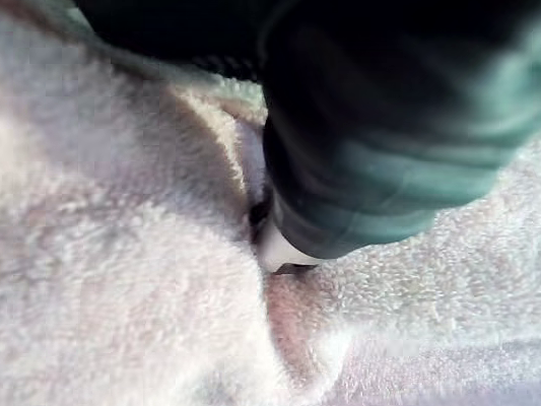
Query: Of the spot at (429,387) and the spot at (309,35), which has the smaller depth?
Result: In the comparison between the spot at (429,387) and the spot at (309,35), the closer to the camera is the spot at (309,35).
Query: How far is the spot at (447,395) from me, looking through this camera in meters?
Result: Measured from the camera, the spot at (447,395) is 0.101 metres away.
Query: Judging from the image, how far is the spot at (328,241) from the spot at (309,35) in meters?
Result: A string stretched from the spot at (328,241) to the spot at (309,35) would measure 0.042 metres.
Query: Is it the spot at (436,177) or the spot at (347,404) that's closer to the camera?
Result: Of the two, the spot at (436,177) and the spot at (347,404), the one nearest the camera is the spot at (436,177).
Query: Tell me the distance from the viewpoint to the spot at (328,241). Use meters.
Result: The distance between the lens and the spot at (328,241) is 0.071 metres.
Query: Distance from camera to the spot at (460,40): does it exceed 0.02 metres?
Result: Yes.
